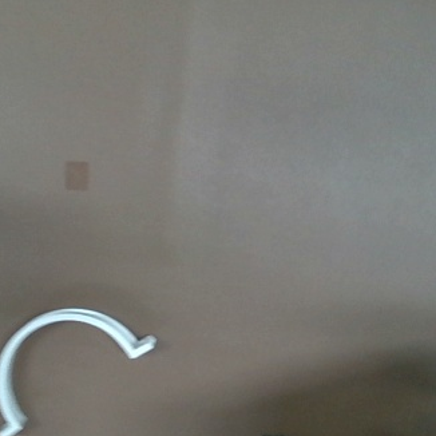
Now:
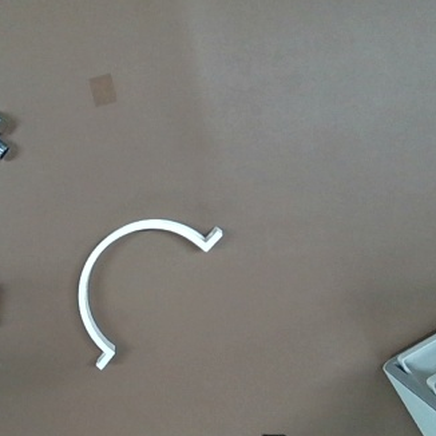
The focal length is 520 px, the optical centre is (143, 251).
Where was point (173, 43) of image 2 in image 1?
[155, 151]
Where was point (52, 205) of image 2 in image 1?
out of view
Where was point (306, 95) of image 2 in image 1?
[271, 236]
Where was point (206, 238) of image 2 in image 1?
[137, 344]
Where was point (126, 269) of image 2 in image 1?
[53, 350]
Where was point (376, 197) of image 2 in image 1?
[311, 350]
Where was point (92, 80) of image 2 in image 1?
[69, 164]
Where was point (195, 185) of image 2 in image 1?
[141, 290]
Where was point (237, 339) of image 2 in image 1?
out of view
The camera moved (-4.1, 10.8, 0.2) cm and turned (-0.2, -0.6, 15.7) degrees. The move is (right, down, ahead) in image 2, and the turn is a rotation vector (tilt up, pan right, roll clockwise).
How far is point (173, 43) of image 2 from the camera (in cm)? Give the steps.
In image 1: (155, 151)
Lens distortion: small
Without the rotation = (155, 151) rotated by (0.2, 0.6, -15.7) degrees = (133, 149)
Shift in y = 149 - 43 = 106 px
Pixels from centre = 149 - 251 = -102 px
Depth = (focal length * move down - pixels from centre * move ahead) / shift = (520 * 10.8 - (-102) * 0.2) / 106 = (5616 - (-20.4)) / 106 = 5636.4 / 106 = 53.2 cm
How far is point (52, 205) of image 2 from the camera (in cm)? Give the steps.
In image 1: out of view, so can't triangulate
Estimated depth ~ 55.5 cm
